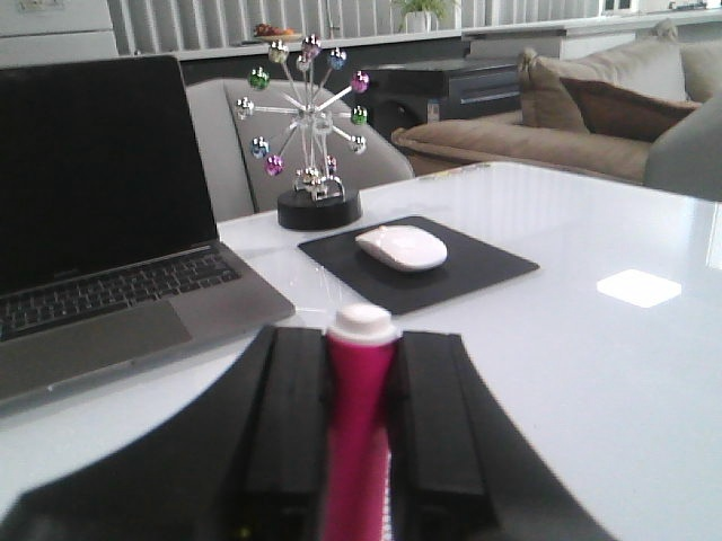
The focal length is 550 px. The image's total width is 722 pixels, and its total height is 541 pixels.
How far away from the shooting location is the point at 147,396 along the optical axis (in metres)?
0.364

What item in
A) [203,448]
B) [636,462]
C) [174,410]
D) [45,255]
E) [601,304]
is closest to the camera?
[203,448]

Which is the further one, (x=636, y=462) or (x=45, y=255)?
(x=45, y=255)

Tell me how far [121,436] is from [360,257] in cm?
28.8

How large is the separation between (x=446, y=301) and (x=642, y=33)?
86.34 inches

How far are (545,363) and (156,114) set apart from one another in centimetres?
43.4

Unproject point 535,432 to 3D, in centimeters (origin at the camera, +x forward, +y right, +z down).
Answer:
(31.0, 9.6, 10.4)

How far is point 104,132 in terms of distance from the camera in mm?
539

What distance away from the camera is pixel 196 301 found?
0.468 m

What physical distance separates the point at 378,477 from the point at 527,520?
0.172 ft

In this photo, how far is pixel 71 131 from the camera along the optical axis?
52.5cm

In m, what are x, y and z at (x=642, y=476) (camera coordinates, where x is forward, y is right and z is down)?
(0.276, 0.139, 0.114)

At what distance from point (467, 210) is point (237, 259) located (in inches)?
11.69

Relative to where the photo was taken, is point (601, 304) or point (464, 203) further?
point (464, 203)

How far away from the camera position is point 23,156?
0.508 m

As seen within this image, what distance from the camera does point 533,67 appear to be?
1.611 meters

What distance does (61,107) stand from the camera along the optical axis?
51.9 centimetres

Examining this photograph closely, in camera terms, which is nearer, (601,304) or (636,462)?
(636,462)

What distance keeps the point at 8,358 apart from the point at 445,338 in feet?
1.307

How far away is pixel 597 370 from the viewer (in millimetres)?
361

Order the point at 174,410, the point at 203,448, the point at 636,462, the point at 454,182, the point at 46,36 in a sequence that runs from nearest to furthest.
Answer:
the point at 203,448 < the point at 636,462 < the point at 174,410 < the point at 454,182 < the point at 46,36

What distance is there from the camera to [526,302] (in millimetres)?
452

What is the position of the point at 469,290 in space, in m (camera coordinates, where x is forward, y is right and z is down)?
(0.476, 0.093, 0.039)
